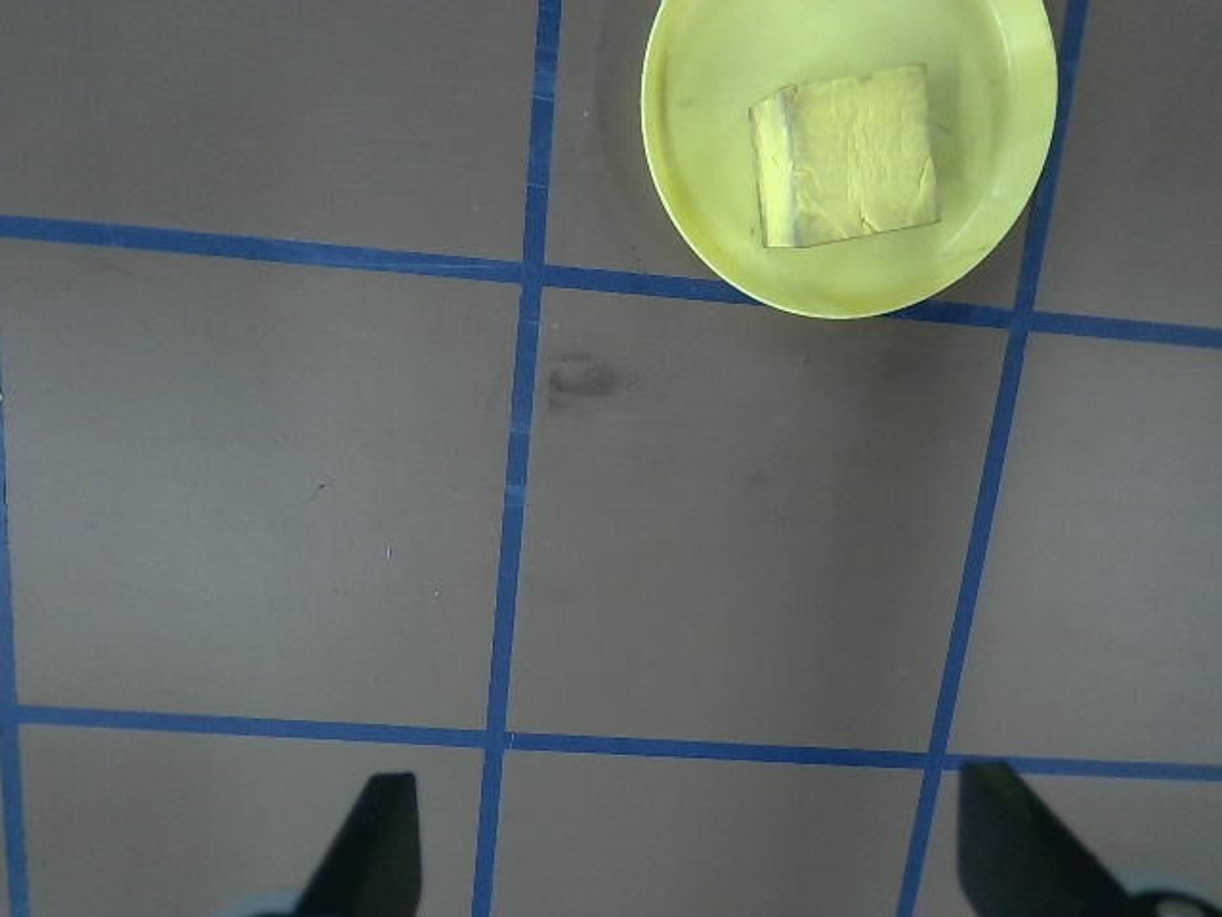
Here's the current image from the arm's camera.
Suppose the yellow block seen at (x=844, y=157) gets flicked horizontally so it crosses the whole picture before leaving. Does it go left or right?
left
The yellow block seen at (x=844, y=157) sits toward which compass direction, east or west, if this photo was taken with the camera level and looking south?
west
